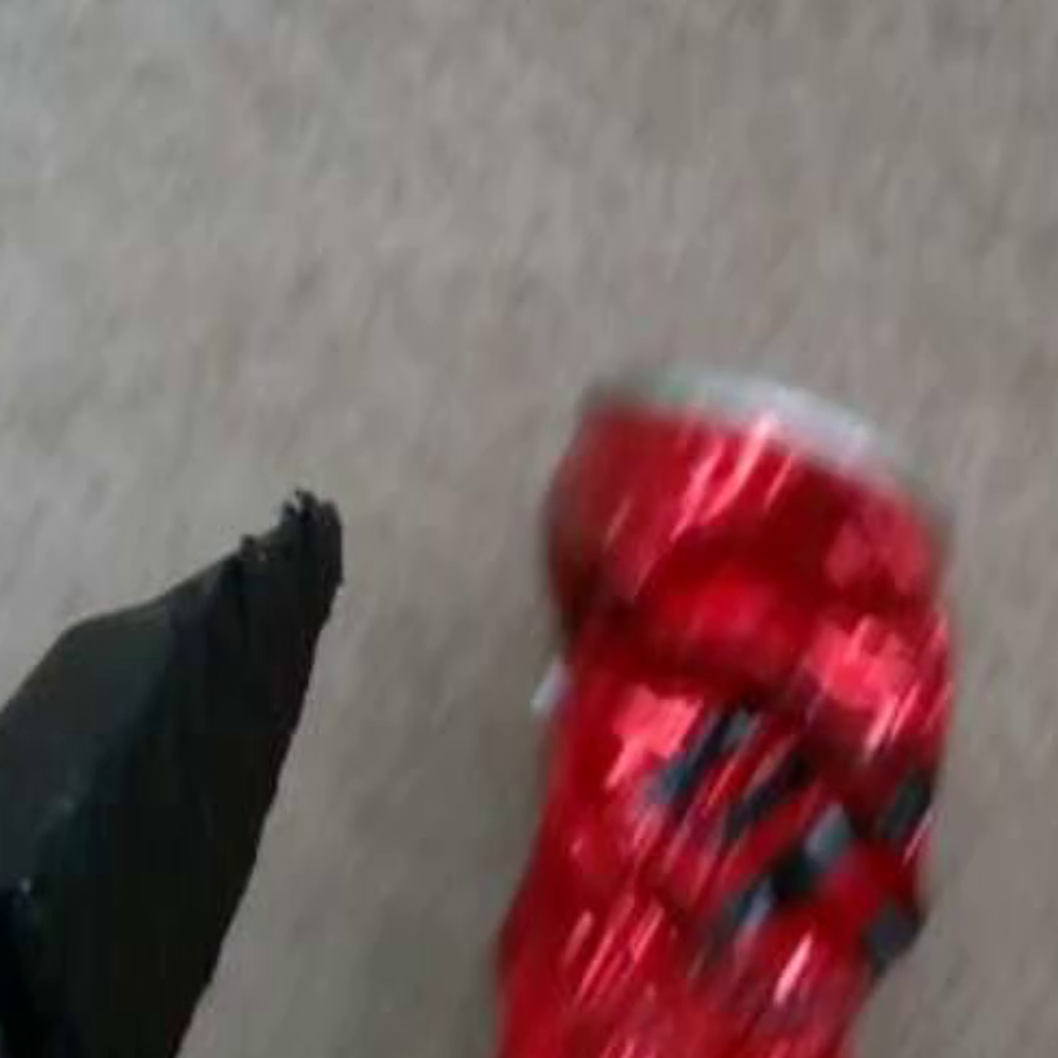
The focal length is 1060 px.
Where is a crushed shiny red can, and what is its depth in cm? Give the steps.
Pixel: (731, 802)
Edge pixels: (542, 795), (929, 835)
Size in the image = sqrt((929 - 542)^2 + (835 - 795)^2) = 389 px
Actual size: about 4.6 cm
Depth = focal length * actual size / size in the image = 1060 * 4.6 / 389 = 12.5 cm
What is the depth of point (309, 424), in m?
0.176
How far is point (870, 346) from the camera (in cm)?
20.0
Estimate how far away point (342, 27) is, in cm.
21.4
